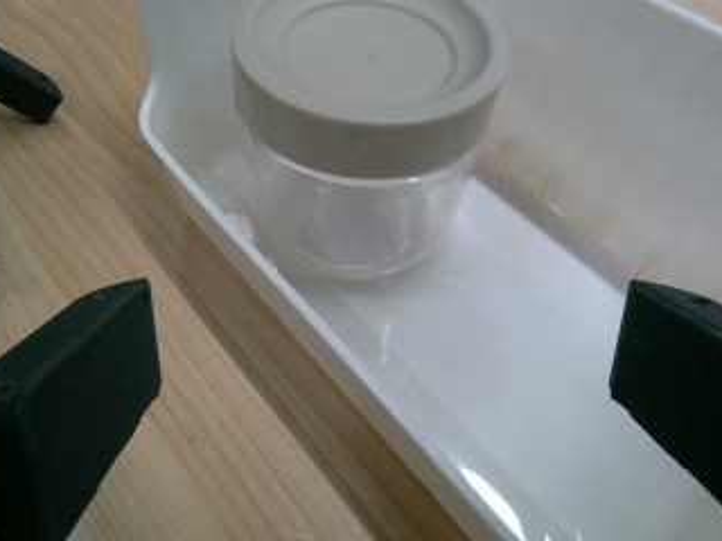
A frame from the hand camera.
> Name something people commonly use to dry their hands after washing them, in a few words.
A hand towel
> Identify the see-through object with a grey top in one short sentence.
It is a clear jar with a grey lid.
> What's the camera depth reading for the jar at pixel (x=366, y=122)? Round it.
12 centimeters.
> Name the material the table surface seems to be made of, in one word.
Wood
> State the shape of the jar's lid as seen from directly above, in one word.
Round
